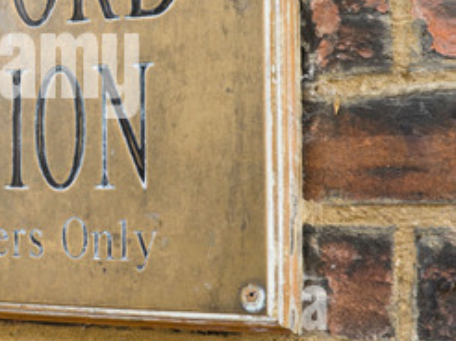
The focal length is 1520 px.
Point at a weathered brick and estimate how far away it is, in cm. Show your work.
Position in the image: (353, 278)
Opposite edges: (334, 227), (379, 340)
Size in pixels = sqrt((379 - 334)^2 + (340 - 227)^2) = 122 px
Physical size: about 6.8 cm
Depth = focal length * physical size / size in pixels = 1520 * 6.8 / 122 = 84.7 cm
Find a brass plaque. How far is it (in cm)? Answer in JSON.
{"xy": [62, 91], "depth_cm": 92.3}
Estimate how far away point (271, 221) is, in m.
0.855
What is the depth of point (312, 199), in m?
0.868
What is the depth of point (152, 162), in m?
0.889
